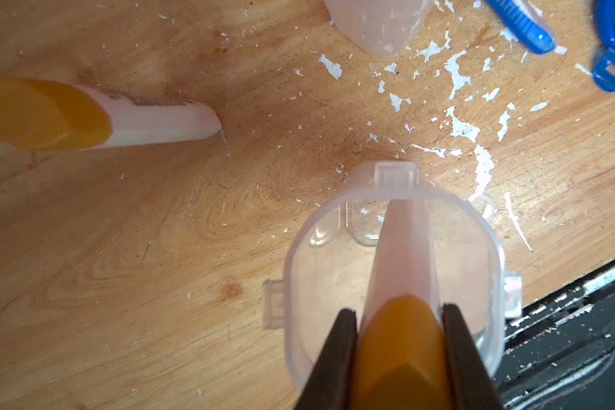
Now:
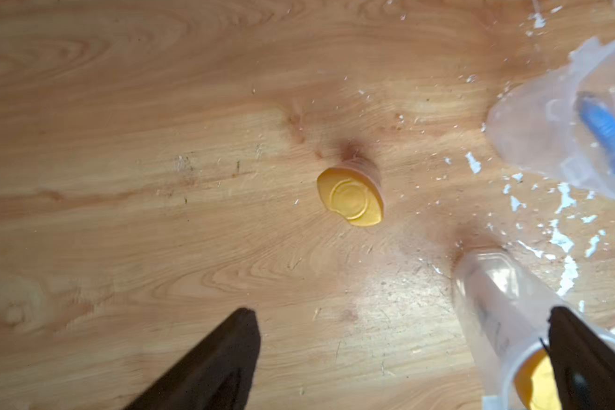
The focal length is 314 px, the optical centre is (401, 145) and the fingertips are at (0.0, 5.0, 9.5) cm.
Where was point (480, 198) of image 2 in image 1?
[352, 106]
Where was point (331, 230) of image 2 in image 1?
[177, 198]
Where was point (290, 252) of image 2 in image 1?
[134, 238]
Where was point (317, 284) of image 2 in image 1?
[180, 266]
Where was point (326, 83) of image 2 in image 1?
[113, 18]
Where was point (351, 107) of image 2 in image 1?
[155, 39]
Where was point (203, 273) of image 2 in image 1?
[32, 294]
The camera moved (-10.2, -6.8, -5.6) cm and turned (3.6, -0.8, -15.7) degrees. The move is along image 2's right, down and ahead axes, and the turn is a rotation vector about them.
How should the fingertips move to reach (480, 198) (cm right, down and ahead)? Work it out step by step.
Same point in image 1: (352, 106)
Lens distortion: small
Without the rotation = (352, 106) rotated by (-3.6, 0.8, 15.7) degrees = (366, 115)
Shift in x = 366 − 480 = -114 px
Pixels from centre = 366 − 401 = -35 px
Depth = (focal length × move right − pixels from centre × move ahead) ÷ shift = (314 × (-10.2) − (-35) × (-5.6)) ÷ (-114) = (-3202.8 − 196) ÷ (-114) = -3398.8 ÷ (-114) = 29.8 cm
Right of the camera ≈ 7.5 cm
Down from the camera ≈ 4.7 cm
Offset = (right, down, depth) − fingertips = (7.5, 4.7, 29.8) − (0.0, 5.0, 9.5) = (7.5, -0.3, 20.3) cm
Between the fingers? no
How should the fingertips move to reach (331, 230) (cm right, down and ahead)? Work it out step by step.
Same point in image 1: (177, 198)
Lens distortion: small
Without the rotation = (177, 198) rotated by (-3.6, 0.8, 15.7) degrees = (174, 155)
Shift in x = 174 − 331 = -157 px
Pixels from centre = 174 − 401 = -227 px
Depth = (focal length × move right − pixels from centre × move ahead) ÷ shift = (314 × (-10.2) − (-227) × (-5.6)) ÷ (-157) = (-3202.8 − 1271.2) ÷ (-157) = -4474 ÷ (-157) = 28.5 cm
Right of the camera ≈ -6.4 cm
Down from the camera ≈ 7.2 cm
Offset = (right, down, depth) − fingertips = (-6.4, 7.2, 28.5) − (0.0, 5.0, 9.5) = (-6.4, 2.2, 19.0) cm
Between the fingers? no
